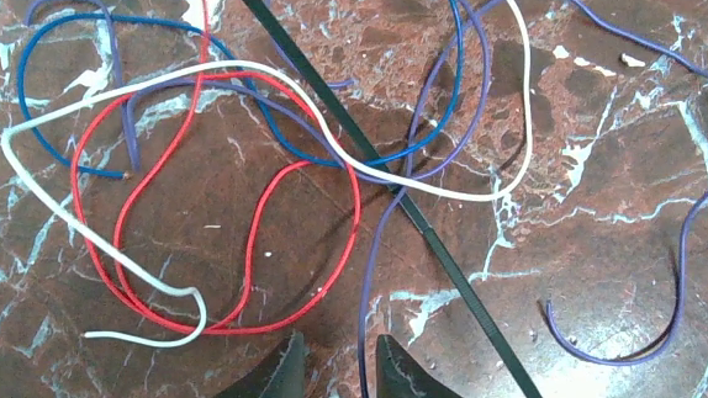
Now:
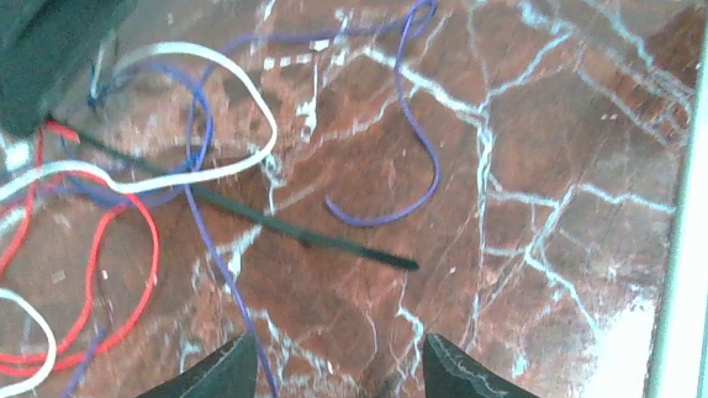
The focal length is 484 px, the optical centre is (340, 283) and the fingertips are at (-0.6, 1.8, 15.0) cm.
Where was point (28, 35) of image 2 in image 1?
out of view
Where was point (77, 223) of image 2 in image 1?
[252, 159]
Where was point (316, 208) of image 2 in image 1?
[532, 299]
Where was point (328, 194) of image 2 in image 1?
[552, 288]
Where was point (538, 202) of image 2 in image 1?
out of view
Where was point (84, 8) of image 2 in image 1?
out of view
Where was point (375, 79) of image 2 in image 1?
[672, 157]
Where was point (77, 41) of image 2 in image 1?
out of view
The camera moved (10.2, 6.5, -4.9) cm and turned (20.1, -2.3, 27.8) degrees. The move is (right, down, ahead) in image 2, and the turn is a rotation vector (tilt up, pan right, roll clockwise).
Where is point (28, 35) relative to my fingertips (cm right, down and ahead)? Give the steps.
Same point in image 1: out of view, so can't triangulate
Depth: about 18.5 cm
Right of the camera: about -12.1 cm
Down from the camera: about -9.6 cm
Offset = (right, down, depth) - fingertips = (-12.1, -9.6, 18.5) - (-0.6, 1.8, 15.0) = (-11.5, -11.4, 3.5) cm
Between the fingers? no
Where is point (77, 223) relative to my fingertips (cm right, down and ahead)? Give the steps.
Same point in image 1: (252, 159)
Lens distortion: small
Corrected for the turn = (252, 159) rotated by (-20.1, 2.3, -27.8) degrees = (266, 375)
Parallax in x = 266 - 77 = 189 px
Pixels from centre = 266 - 340 = -74 px
Depth = (focal length * move right - pixels from centre * move ahead) / parallax = (484 * 10.2 - (-74) * (-4.9)) / 189 = (4936.8 - 362.6) / 189 = 4574.2 / 189 = 24.2 cm
Right of the camera: about -13.3 cm
Down from the camera: about -3.0 cm
Offset = (right, down, depth) - fingertips = (-13.3, -3.0, 24.2) - (-0.6, 1.8, 15.0) = (-12.7, -4.8, 9.2) cm
Between the fingers? no
